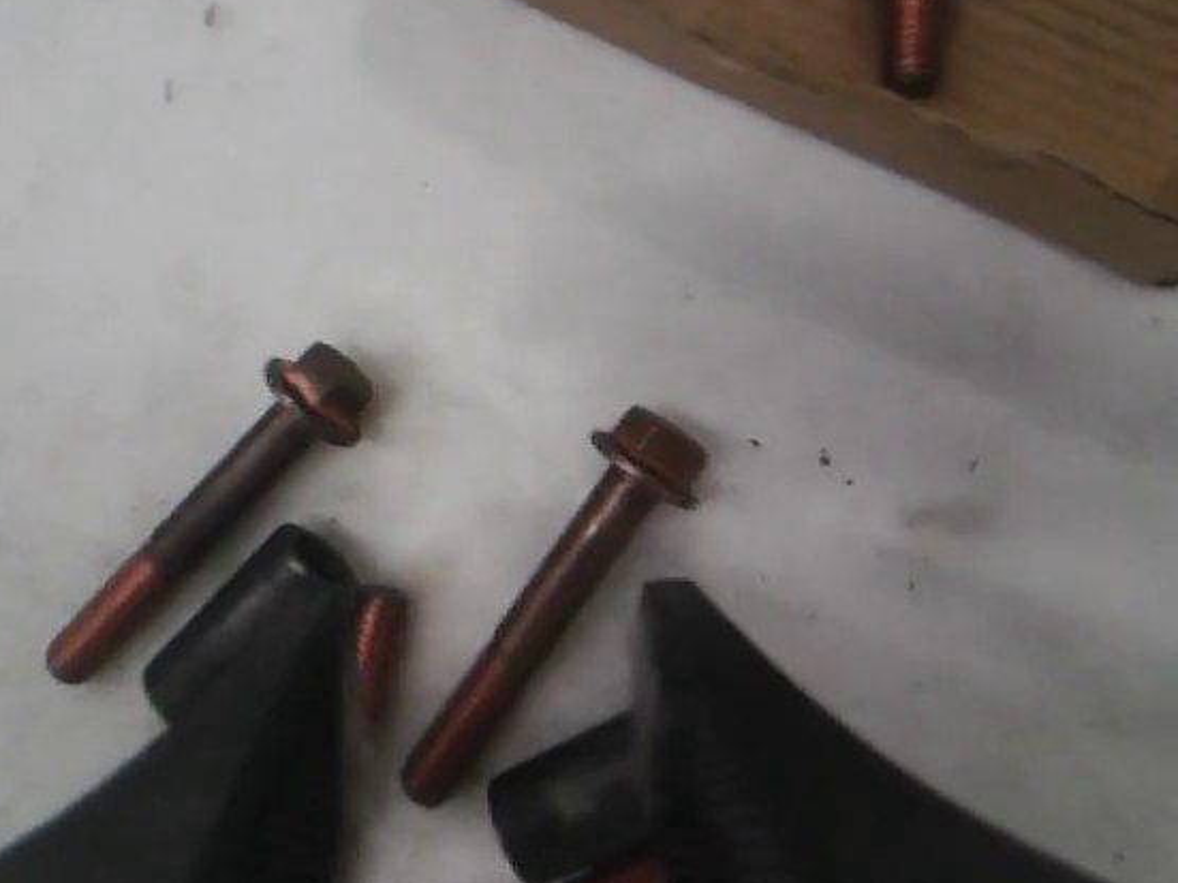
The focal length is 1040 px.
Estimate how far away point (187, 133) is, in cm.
19.6
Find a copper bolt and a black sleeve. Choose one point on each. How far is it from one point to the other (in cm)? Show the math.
Copper bolt: at (550, 601), depth: about 17.0 cm
Black sleeve: at (576, 811), depth: about 16.0 cm
Offset in the image plane: about 3.0 cm
Depth offset = 17.0 - 16.0 = 1.0 cm
Distance = sqrt(offset in the image plane^2 + depth offset^2) = sqrt(3.0^2 + 1.0^2) = 3.2 cm
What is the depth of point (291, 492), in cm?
18.7
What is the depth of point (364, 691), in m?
0.17
